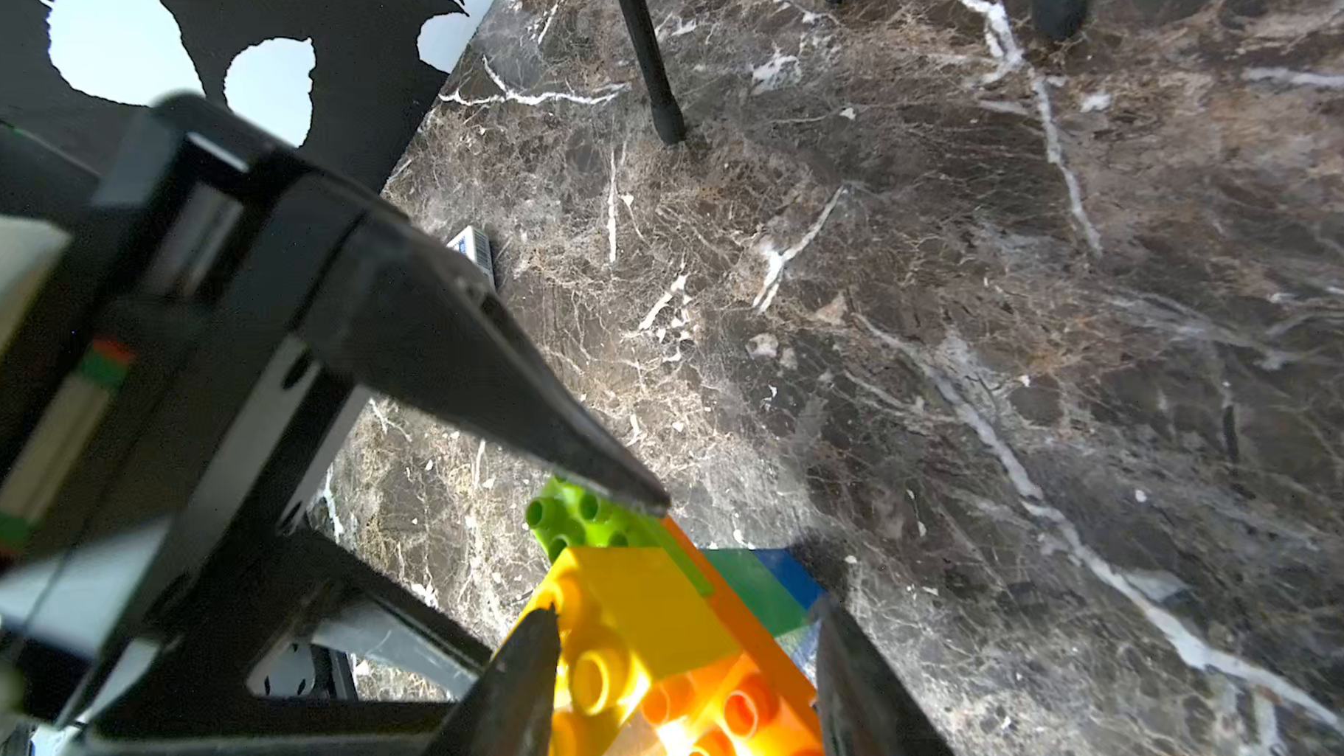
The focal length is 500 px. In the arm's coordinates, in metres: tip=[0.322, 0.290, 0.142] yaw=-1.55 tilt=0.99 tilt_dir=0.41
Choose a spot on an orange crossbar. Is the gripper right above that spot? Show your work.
Orange crossbar: pixel (742, 721)
Going straight down, the gripper lands at: (737, 623)
Gap right in the image ≈ 0.000 m
Gap up in the image ≈ -0.018 m
Image right, in the arm's axes = (cos(yaw), sin(yaw)) = (cos(-1.55), sin(-1.55)) = (0.021, -1.000)
Image up, in the arm's axes = (-sin(yaw), cos(yaw)) = (1.000, 0.021)
Move = gap right * image right + gap up * image up = 0.000 * (0.021, -1.000) + (-0.018) * (1.000, 0.021) = (-0.018, 0.000) m
New position = tip + move = (0.322, 0.290) + (-0.018, 0.000) = (0.304, 0.290) m
Distance to move = sqrt((-0.018)^2 + 0.000^2) = 0.018 m
Lined up (within 0.02 m)? 0.018 < 0.02, so yes
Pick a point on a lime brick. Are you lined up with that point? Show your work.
Lime brick: pixel (580, 517)
Going straight down, the gripper lands at: (737, 623)
Gap right in the image ≈ -0.051 m
Gap up in the image ≈ 0.024 m
Image right, in the arm's axes = (cos(yaw), sin(yaw)) = (cos(-1.55), sin(-1.55)) = (0.021, -1.000)
Image up, in the arm's axes = (-sin(yaw), cos(yaw)) = (1.000, 0.021)
Move = gap right * image right + gap up * image up = -0.051 * (0.021, -1.000) + 0.024 * (1.000, 0.021) = (0.023, 0.052) m
New position = tip + move = (0.322, 0.290) + (0.023, 0.052) = (0.345, 0.342) m
Distance to move = sqrt(0.023^2 + 0.052^2) = 0.057 m
Lined up (within 0.02 m)? 0.057 >= 0.02, so no
